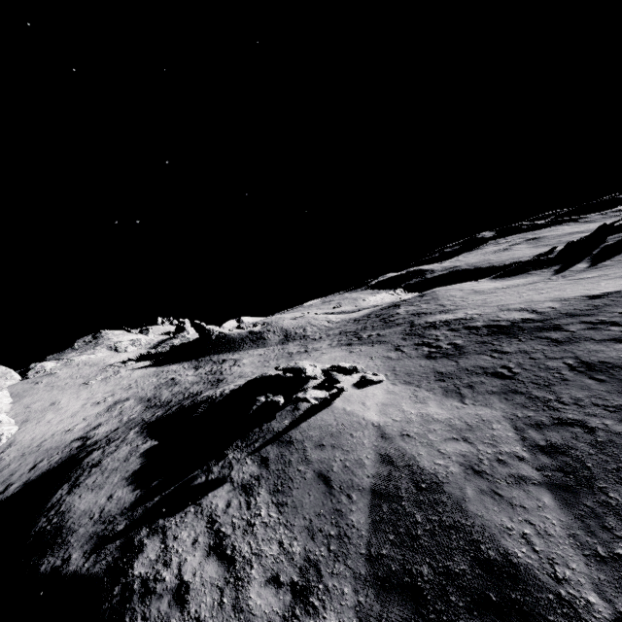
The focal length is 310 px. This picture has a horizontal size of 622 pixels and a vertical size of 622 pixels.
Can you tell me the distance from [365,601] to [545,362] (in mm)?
10044

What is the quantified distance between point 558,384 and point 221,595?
1109cm

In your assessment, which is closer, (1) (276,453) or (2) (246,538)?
(2) (246,538)

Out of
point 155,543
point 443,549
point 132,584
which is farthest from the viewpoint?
point 155,543

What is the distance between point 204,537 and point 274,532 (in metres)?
1.82

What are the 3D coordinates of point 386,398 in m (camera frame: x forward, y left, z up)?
(12.55, -3.04, -3.55)

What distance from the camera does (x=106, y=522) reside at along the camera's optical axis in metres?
9.53

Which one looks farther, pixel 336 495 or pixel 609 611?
pixel 336 495

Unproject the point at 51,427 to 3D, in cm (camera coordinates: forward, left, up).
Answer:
(2597, 2163, -970)

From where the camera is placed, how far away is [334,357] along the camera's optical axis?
69.5ft

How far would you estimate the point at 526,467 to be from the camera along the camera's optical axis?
24.7 feet

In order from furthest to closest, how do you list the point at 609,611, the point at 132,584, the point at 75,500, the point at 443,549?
the point at 75,500 > the point at 132,584 > the point at 443,549 > the point at 609,611

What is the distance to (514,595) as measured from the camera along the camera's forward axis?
207 inches

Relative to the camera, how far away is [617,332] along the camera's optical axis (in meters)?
11.9

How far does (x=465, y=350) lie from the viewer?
1511 centimetres

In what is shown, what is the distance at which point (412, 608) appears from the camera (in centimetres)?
564

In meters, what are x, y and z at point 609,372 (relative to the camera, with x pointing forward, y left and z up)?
(9.67, -9.29, -1.92)

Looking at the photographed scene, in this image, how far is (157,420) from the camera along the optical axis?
1906cm

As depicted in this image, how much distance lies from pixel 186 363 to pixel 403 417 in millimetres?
36959

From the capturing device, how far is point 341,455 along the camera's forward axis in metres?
9.87

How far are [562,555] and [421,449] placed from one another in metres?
3.72

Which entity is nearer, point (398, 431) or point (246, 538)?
point (246, 538)

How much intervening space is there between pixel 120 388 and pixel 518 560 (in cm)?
3897
